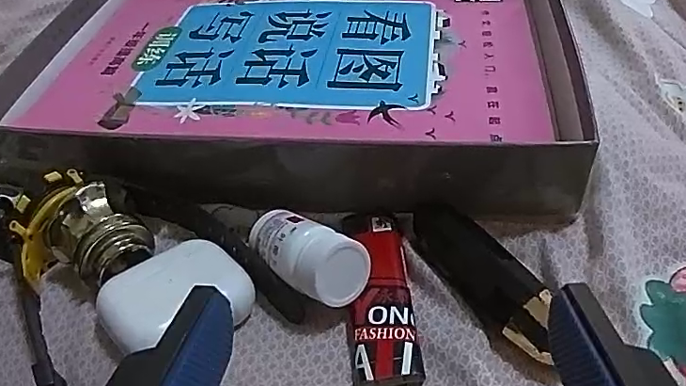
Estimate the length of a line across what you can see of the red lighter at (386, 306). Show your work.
True size: about 2.3 cm
Edge pixels: (348, 311), (412, 304)
Size in pixels = sqrt((412 - 348)^2 + (311 - 304)^2) = 64 px
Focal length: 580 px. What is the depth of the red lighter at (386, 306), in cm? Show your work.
Distance = focal length * true size / size in pixels = 580 * 2.3 / 64 = 20.8 cm
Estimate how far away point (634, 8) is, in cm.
37.9
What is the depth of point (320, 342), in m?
0.202
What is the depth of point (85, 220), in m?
0.206
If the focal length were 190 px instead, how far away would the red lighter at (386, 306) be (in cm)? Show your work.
Distance = focal length * true size / size in pixels = 190 * 2.3 / 64 = 6.8 cm
